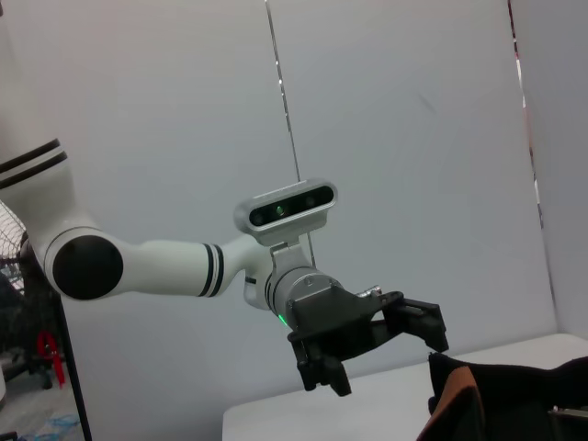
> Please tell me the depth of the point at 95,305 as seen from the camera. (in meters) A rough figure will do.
0.86 m
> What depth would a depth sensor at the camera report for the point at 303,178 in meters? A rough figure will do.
0.90 m
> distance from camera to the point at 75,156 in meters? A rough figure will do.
0.86 m
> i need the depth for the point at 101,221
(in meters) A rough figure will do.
0.87 m
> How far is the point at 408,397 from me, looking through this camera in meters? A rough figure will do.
0.81 m
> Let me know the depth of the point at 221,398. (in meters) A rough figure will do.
0.89 m
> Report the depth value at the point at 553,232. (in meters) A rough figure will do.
0.92 m
